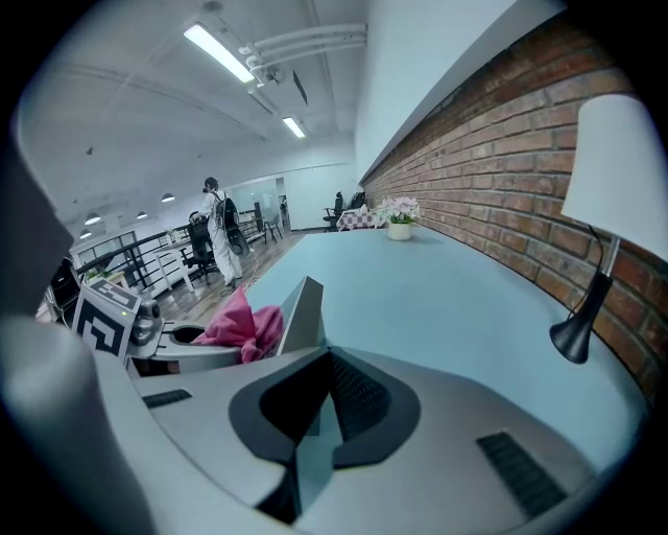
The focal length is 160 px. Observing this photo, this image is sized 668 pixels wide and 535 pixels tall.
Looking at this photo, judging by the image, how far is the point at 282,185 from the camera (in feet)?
14.293

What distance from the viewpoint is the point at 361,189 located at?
402.3 cm

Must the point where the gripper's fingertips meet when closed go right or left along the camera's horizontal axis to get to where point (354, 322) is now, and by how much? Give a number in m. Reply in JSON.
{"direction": "right", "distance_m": 0.044}

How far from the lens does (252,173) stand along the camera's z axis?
401.9 cm

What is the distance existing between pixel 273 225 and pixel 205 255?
226.8 centimetres

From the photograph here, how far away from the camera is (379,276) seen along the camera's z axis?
40.2 cm

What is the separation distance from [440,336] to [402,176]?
1388mm

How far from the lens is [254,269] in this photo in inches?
97.66

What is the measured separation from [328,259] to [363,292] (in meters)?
0.238

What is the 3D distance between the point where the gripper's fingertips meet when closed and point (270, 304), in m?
0.264

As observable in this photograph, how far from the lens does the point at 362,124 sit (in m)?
1.887

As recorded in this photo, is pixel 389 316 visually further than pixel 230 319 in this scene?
Yes

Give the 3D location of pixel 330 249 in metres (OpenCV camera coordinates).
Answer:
(-0.012, -0.075, 0.666)

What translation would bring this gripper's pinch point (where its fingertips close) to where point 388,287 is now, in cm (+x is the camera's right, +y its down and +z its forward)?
(13.5, -0.4, 24.2)

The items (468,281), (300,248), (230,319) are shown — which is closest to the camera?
(230,319)

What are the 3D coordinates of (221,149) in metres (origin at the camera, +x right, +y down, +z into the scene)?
(-3.436, -3.612, 3.580)

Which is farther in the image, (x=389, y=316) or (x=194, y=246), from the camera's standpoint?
(x=194, y=246)

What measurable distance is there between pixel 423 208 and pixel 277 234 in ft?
13.984

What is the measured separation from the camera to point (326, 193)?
4.211 metres

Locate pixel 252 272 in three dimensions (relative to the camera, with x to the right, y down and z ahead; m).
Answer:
(-1.303, 0.087, 2.367)

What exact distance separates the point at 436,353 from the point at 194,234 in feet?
10.289

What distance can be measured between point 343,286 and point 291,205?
4644 millimetres

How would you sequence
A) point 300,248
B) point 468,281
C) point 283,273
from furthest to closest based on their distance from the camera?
1. point 300,248
2. point 283,273
3. point 468,281

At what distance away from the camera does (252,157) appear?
12.434 feet

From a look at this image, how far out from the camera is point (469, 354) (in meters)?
0.162

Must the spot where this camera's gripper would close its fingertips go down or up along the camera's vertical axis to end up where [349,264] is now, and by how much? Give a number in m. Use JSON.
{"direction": "up", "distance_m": 0.059}

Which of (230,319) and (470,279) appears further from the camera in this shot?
(470,279)
